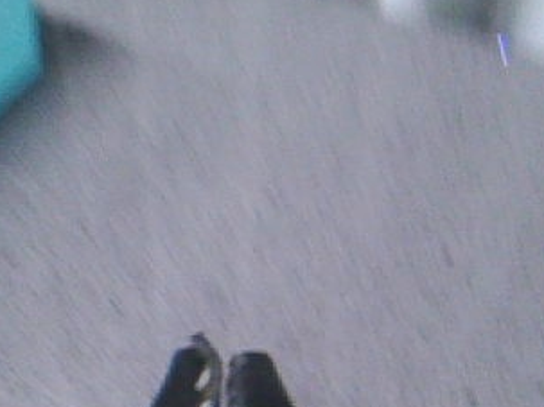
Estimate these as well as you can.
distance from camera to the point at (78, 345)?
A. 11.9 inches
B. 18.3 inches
B
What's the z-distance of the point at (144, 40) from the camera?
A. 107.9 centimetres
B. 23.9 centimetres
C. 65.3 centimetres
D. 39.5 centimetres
C
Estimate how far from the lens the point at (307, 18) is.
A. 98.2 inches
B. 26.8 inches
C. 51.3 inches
B
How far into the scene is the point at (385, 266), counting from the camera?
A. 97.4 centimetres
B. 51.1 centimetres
B
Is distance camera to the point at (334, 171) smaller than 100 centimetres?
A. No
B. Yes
B
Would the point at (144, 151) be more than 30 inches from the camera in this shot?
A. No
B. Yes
A
